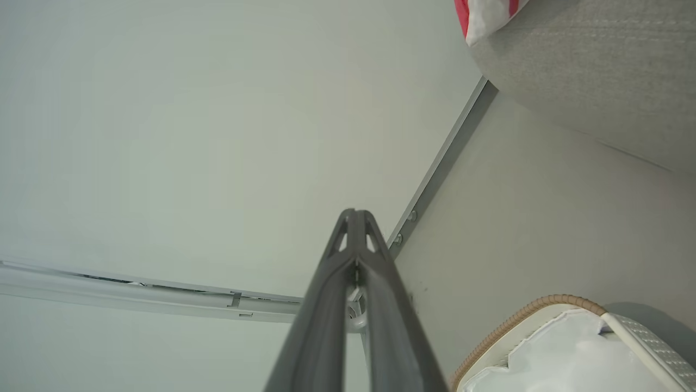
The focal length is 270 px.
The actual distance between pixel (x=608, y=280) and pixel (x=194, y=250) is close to 35.5 inches.
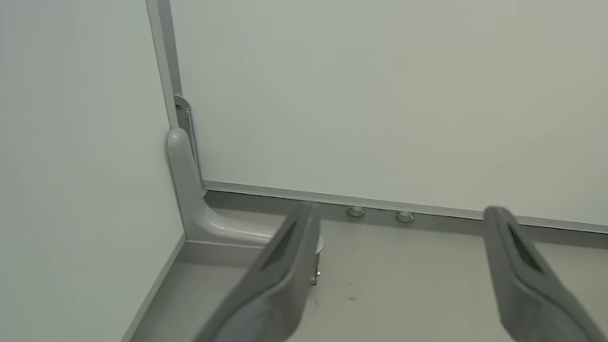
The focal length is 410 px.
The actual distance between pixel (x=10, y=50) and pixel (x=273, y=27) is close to 13.5 inches.
